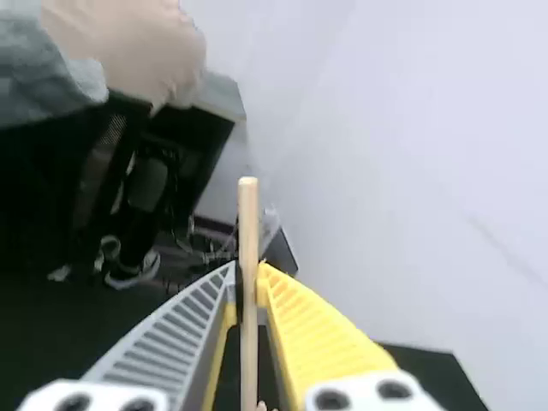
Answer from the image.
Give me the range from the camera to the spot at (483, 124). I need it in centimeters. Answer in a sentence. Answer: The spot at (483, 124) appears at a camera distance of 76.9 centimeters.
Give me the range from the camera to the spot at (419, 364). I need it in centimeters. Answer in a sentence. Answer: The spot at (419, 364) appears at a camera distance of 73.3 centimeters.
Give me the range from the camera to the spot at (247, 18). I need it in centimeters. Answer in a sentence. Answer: The spot at (247, 18) appears at a camera distance of 136.0 centimeters.
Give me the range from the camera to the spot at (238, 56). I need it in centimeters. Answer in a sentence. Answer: The spot at (238, 56) appears at a camera distance of 141.5 centimeters.
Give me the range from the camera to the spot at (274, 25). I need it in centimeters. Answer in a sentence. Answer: The spot at (274, 25) appears at a camera distance of 136.4 centimeters.
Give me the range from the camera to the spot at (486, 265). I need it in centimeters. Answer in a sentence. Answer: The spot at (486, 265) appears at a camera distance of 71.7 centimeters.
